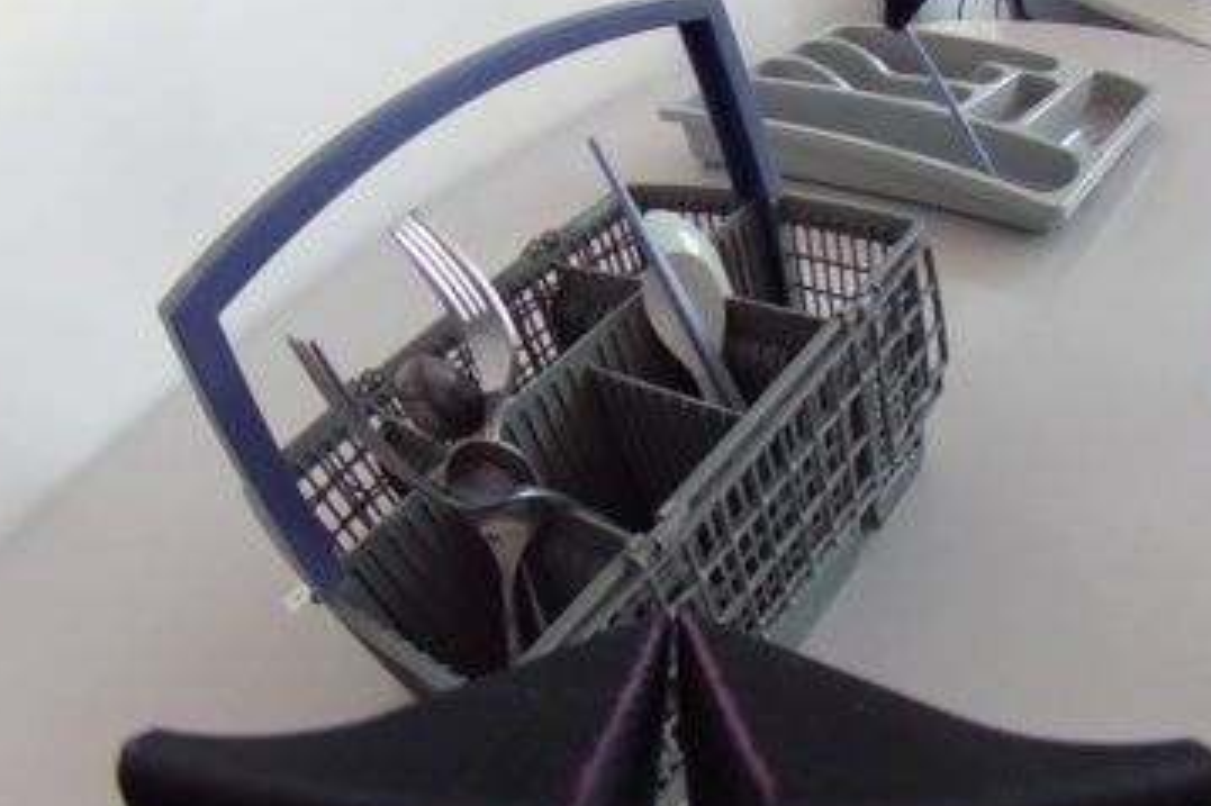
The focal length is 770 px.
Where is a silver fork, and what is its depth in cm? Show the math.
Location: (450, 271)
Edge pixels: (426, 219), (508, 397)
Apparent size = √((508 − 426)² + (397 − 219)²) = 196 px
Actual size ≈ 5.9 cm
Distance = focal length × actual size ÷ apparent size = 770 × 5.9 ÷ 196 = 23.2 cm
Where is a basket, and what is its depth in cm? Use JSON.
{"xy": [743, 497], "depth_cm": 20.4}
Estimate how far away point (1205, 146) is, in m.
0.489
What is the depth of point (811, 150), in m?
0.532
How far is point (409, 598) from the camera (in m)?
0.214
